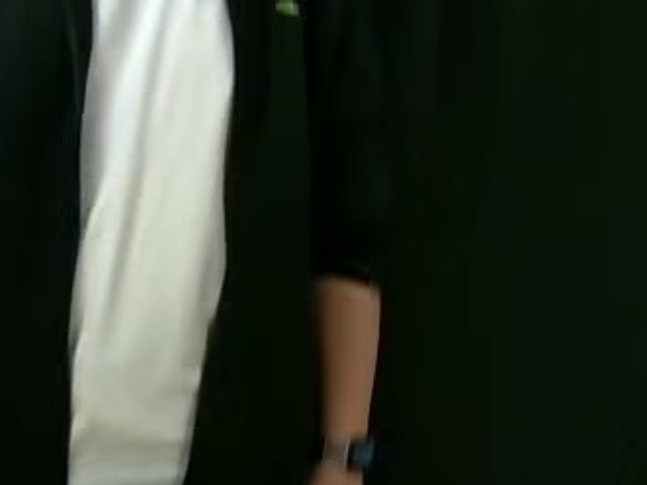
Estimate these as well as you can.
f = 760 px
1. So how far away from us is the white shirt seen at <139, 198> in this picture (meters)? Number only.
0.689
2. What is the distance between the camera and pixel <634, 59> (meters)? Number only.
1.034
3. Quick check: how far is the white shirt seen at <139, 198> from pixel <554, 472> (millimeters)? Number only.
732
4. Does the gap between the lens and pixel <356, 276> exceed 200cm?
no
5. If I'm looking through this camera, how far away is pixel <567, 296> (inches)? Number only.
41.6
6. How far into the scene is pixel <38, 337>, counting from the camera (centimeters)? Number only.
68.1
